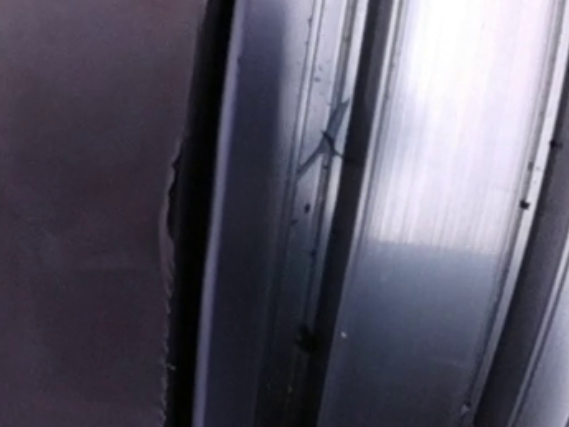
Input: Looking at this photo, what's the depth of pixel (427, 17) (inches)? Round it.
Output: 3
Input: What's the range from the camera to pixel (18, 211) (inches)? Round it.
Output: 3
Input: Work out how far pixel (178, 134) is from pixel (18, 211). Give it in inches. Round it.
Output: 1
